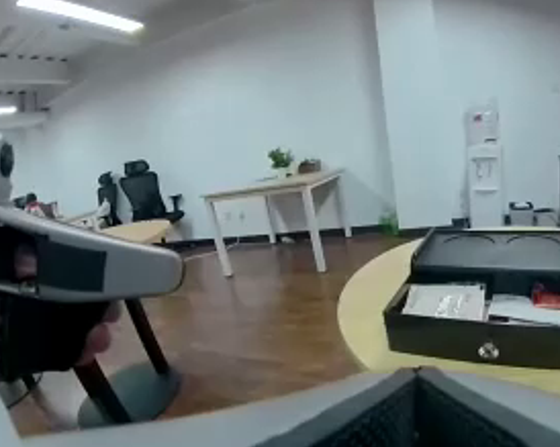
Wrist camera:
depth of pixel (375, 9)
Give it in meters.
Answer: 2.45
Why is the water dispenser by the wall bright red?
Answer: It's actually white.
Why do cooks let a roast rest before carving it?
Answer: So it keeps its juices.
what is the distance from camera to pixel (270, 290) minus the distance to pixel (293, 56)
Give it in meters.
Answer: -0.69
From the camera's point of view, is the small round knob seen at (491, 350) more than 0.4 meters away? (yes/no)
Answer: No.
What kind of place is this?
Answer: It looks like an office-type room with white walls and a brown wood-look floor.
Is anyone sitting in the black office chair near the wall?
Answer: No, the black office chair is empty.
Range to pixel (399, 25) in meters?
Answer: 2.37
